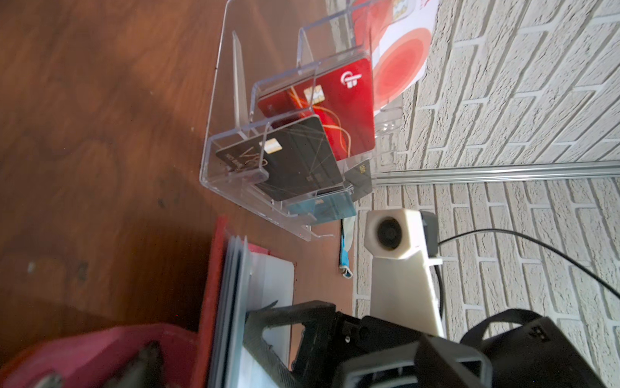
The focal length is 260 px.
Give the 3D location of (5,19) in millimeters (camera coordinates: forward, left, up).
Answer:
(58, 74, 39)

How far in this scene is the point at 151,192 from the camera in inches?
3.74

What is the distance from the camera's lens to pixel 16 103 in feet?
0.193

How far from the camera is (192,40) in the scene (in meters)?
0.121

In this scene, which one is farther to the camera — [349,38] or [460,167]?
[460,167]

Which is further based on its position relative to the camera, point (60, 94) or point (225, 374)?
point (225, 374)

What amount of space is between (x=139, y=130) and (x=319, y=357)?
0.540 feet

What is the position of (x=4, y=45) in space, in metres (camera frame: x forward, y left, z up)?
(0.057, 0.074, 0.033)

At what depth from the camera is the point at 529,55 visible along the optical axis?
51.2cm

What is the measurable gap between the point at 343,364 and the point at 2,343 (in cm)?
10.0

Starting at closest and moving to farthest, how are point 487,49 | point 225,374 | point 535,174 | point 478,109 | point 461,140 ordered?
point 225,374 < point 487,49 < point 478,109 < point 461,140 < point 535,174

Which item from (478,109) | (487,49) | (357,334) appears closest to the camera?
(357,334)

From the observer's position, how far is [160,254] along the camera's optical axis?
0.321 feet

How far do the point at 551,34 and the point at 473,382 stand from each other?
615mm

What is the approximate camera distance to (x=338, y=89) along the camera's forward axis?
132 mm

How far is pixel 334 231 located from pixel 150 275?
39.9cm

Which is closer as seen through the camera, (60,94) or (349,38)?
(60,94)

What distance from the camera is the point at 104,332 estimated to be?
0.239 ft

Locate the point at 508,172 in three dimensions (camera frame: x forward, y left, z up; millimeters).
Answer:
(807, -578, 57)

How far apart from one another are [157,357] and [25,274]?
0.044 meters

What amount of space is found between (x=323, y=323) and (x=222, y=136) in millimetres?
133

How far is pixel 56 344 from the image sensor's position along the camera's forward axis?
0.061 metres

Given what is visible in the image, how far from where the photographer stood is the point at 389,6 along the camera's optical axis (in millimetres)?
137
